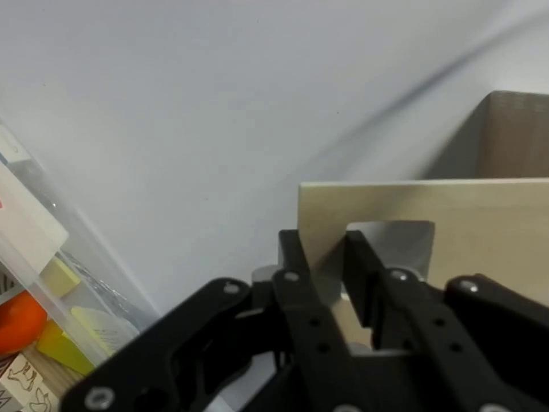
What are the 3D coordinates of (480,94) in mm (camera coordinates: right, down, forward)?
(134, -73, 284)

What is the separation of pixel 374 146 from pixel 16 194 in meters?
0.231

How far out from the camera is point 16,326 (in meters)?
0.278

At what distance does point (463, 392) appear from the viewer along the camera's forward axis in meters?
0.076

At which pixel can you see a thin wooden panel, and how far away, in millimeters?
[509,229], 166 millimeters

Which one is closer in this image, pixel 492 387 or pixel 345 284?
pixel 492 387

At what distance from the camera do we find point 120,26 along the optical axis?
10.32 inches

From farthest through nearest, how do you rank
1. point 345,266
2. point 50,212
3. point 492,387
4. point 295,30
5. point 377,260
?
point 50,212 > point 295,30 > point 345,266 > point 377,260 > point 492,387

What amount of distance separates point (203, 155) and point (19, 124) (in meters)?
0.127

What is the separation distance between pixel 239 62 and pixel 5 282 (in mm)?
188

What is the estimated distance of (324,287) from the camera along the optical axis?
0.174 metres

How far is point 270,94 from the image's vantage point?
0.914 ft

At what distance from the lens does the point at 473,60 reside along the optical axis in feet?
0.909

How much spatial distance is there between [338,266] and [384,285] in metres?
0.045

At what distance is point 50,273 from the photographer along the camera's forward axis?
11.46 inches

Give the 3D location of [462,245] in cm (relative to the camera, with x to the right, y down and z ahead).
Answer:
(7.2, 1.5, 16.7)

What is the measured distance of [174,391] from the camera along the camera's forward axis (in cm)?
8.4

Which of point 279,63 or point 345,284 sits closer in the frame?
point 345,284
